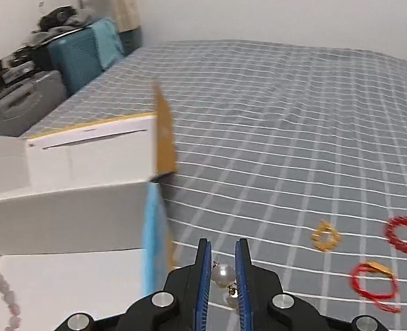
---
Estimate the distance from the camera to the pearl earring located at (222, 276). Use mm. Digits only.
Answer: 116
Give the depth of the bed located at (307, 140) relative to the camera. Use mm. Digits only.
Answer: 560
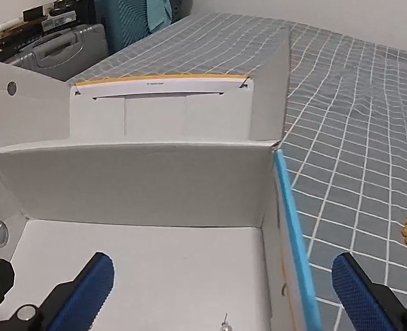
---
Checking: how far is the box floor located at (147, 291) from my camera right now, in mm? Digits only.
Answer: 253
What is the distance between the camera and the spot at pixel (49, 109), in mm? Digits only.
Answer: 398
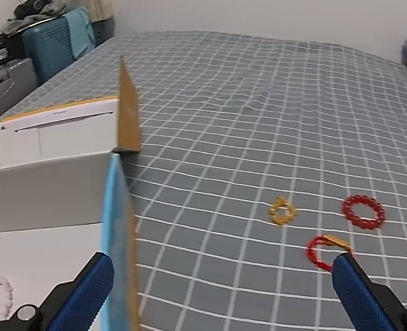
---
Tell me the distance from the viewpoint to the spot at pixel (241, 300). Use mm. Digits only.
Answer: 274
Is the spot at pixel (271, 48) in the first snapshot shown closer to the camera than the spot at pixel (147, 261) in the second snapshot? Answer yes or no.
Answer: No
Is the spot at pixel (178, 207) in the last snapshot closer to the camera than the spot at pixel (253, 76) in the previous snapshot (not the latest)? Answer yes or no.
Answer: Yes
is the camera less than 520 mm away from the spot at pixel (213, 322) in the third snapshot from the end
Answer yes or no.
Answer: Yes
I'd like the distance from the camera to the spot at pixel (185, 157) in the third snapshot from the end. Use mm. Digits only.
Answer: 547
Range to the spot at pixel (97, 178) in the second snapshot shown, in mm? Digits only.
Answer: 269
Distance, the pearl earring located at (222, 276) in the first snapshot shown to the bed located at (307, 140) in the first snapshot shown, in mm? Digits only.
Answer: 506
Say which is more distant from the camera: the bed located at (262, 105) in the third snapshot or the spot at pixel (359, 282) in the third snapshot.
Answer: bed located at (262, 105) in the third snapshot
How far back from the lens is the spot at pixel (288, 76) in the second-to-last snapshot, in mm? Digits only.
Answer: 230
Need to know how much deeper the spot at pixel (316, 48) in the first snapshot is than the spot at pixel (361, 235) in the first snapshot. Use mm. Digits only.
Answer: 645
